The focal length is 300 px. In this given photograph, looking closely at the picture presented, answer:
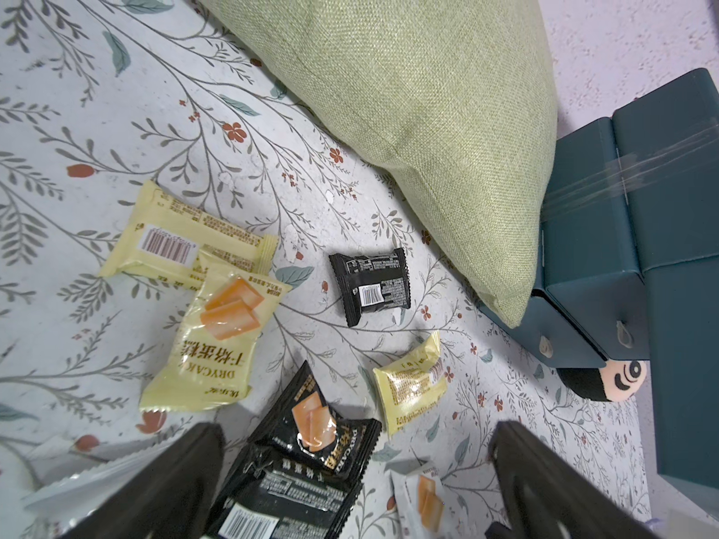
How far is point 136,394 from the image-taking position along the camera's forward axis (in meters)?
0.153

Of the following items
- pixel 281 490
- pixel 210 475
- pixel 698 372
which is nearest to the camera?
pixel 210 475

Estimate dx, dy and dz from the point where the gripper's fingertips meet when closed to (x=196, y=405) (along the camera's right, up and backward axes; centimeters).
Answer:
(-8.7, -1.7, -6.4)

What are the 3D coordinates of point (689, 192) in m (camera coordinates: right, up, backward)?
(0.268, 0.058, -0.240)

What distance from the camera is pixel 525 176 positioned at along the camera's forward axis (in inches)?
9.24

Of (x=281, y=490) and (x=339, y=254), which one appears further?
(x=339, y=254)

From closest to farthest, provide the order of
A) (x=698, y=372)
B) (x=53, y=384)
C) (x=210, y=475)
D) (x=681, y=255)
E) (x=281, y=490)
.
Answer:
(x=210, y=475)
(x=53, y=384)
(x=281, y=490)
(x=698, y=372)
(x=681, y=255)

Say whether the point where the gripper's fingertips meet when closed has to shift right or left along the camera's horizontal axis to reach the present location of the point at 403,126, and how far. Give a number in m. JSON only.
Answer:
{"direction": "right", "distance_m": 0.029}

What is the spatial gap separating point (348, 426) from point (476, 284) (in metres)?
0.172

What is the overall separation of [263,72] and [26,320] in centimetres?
20.9

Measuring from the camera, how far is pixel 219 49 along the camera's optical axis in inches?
8.68

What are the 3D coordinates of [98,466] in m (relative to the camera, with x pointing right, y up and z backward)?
(-0.117, -0.083, -0.138)

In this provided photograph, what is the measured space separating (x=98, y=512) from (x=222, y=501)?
0.112 metres

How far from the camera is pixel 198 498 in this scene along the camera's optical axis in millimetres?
86

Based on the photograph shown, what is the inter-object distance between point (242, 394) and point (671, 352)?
0.283 m

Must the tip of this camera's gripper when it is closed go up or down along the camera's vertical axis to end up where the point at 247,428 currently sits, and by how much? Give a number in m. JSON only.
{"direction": "down", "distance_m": 0.038}

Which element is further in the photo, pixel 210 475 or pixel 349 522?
pixel 349 522

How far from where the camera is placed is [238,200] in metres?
0.205

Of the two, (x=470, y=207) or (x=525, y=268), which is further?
(x=525, y=268)

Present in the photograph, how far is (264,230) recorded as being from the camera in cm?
21.1

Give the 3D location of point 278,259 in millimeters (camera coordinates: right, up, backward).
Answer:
(-57, 7, -213)

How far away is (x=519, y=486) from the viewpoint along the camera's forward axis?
0.086m

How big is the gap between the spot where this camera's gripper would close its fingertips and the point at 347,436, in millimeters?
112

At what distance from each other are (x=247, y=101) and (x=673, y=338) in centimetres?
34.5

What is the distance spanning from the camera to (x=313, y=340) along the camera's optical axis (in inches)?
8.56

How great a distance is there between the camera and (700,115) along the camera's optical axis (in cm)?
25.9

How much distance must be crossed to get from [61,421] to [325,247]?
167 millimetres
